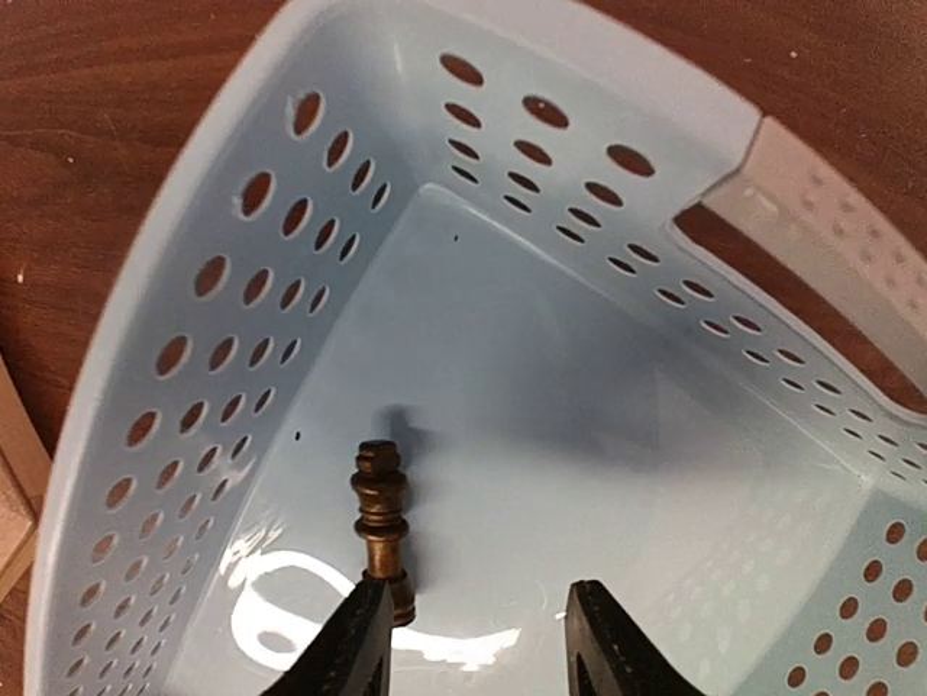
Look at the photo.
Prompt: Which way is the basket seen at <174, 363> from the hand, and how far along each of the hand's axes (centimeters)? Round it. Answer in a sentence.
Response: I can touch the basket seen at <174, 363> with my fingertips by moving 5 cm to the left, 5 cm up and 0 cm forward.

